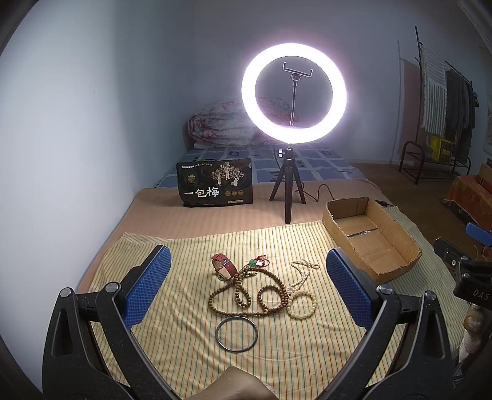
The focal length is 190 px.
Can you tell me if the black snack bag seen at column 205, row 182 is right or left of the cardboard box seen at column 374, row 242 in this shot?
left
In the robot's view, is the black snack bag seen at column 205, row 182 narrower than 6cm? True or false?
false
